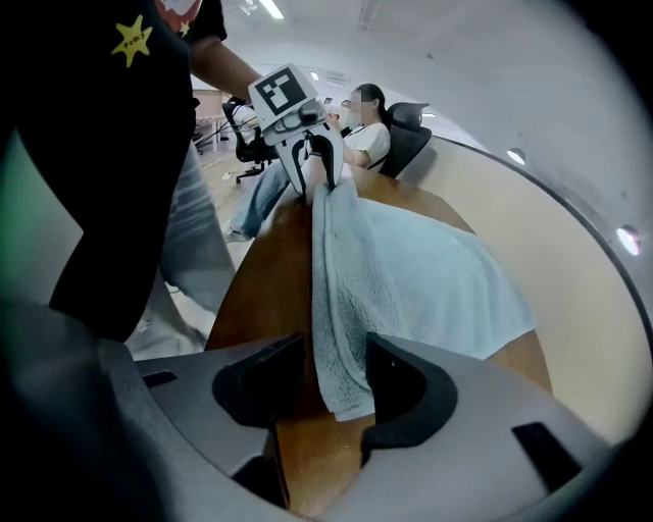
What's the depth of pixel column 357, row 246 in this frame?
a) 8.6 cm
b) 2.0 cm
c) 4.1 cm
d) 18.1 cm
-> d)
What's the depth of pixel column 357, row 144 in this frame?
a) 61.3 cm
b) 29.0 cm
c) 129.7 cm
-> a)
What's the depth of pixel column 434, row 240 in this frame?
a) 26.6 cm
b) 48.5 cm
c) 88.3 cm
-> a)
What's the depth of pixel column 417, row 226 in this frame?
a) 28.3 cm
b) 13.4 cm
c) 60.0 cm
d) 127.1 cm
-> a)
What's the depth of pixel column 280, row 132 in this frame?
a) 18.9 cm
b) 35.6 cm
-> a)
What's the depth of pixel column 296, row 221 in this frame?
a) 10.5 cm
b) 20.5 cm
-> b)
